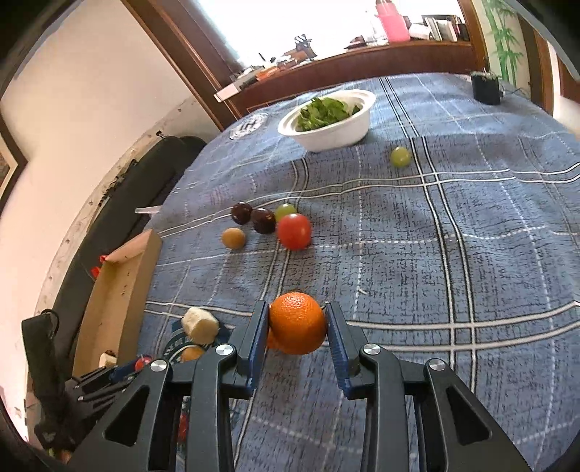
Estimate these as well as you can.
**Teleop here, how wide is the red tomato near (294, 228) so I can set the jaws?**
~32 mm

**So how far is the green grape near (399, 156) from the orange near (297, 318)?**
~204 mm

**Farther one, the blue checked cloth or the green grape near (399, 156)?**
The green grape

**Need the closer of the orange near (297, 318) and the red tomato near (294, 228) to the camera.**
The orange

